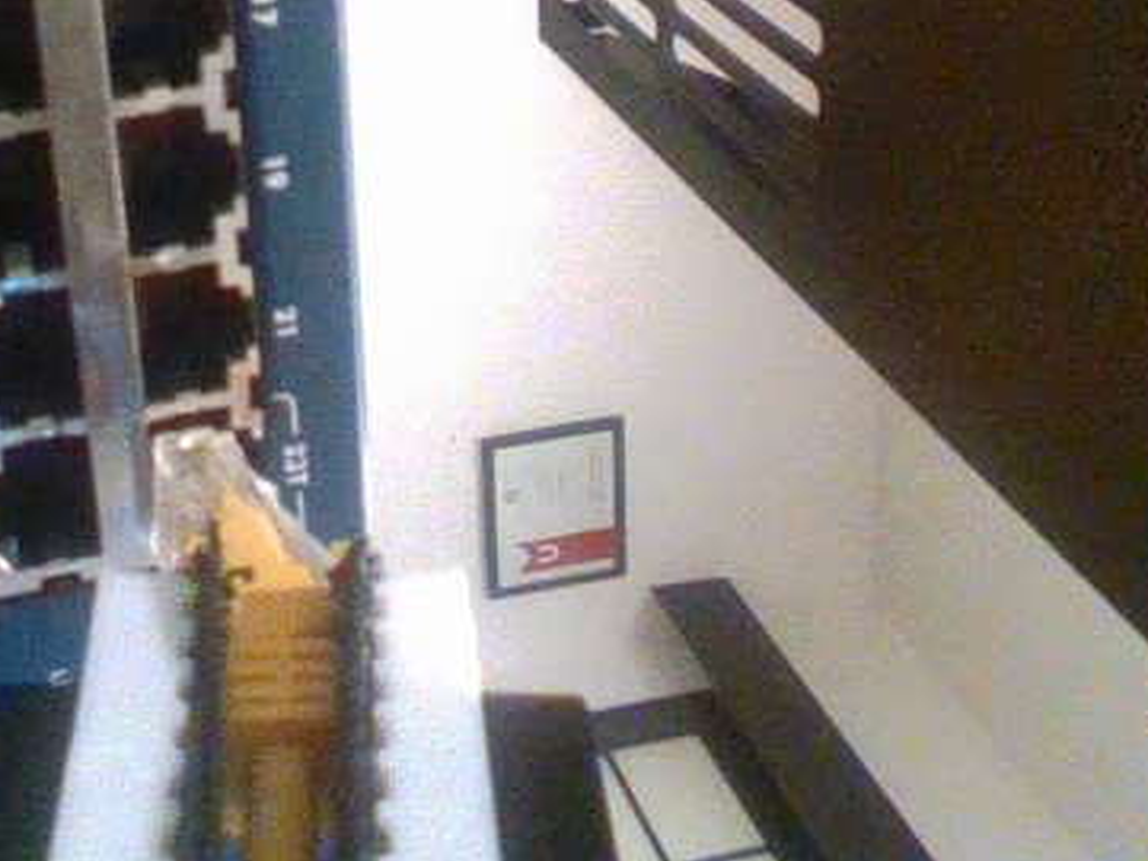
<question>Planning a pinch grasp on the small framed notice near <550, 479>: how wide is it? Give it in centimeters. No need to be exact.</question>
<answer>approx. 30 centimeters</answer>
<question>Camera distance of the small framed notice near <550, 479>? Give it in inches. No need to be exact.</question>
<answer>approx. 157 inches</answer>
